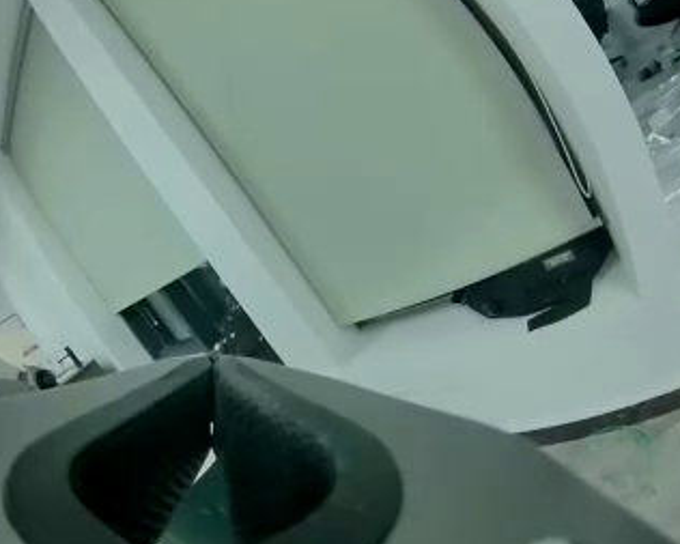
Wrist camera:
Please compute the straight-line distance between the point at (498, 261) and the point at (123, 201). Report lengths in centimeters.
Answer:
143.2
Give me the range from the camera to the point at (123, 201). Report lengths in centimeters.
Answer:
121.7
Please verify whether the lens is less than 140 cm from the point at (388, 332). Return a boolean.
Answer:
True
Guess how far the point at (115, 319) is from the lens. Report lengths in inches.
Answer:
74.0
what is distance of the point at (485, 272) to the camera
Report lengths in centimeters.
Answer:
81.2
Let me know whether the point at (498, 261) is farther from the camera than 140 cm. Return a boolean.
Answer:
False
